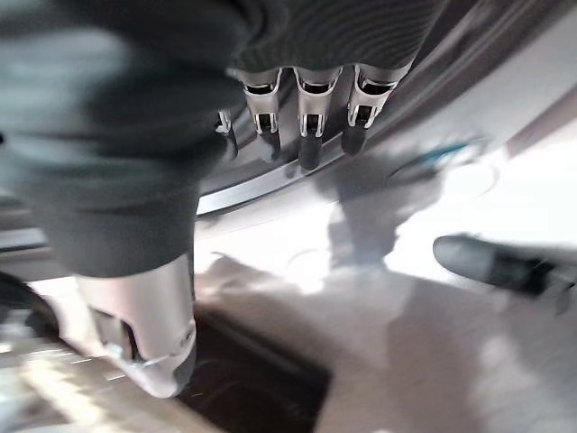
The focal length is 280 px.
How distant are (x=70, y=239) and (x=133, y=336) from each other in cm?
3.2

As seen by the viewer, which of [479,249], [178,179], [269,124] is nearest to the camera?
[178,179]

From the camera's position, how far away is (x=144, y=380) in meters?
0.087

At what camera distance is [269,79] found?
4.83 inches

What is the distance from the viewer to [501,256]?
1.462 feet

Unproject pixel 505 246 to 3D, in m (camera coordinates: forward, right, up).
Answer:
(0.456, 0.368, -0.027)

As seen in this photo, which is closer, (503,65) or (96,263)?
(96,263)

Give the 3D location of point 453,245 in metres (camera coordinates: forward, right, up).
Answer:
(0.478, 0.299, -0.027)

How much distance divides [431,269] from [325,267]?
185 mm

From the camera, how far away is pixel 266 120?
15.6 cm

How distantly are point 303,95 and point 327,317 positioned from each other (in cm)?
48.8

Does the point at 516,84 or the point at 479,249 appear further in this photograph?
the point at 479,249

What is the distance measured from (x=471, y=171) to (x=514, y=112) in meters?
0.263

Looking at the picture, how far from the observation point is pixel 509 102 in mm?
231

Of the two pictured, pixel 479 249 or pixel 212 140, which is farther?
pixel 479 249

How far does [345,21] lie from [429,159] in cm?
35.3

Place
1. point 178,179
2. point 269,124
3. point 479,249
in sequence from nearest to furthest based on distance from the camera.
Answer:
point 178,179 < point 269,124 < point 479,249

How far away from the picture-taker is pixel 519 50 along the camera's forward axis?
173 millimetres

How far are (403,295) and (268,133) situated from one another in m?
0.452

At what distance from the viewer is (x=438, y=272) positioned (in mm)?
497

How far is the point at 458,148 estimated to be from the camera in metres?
0.329

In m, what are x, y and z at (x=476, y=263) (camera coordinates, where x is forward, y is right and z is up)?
(0.457, 0.322, -0.054)

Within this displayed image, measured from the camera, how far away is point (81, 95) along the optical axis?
0.144 ft
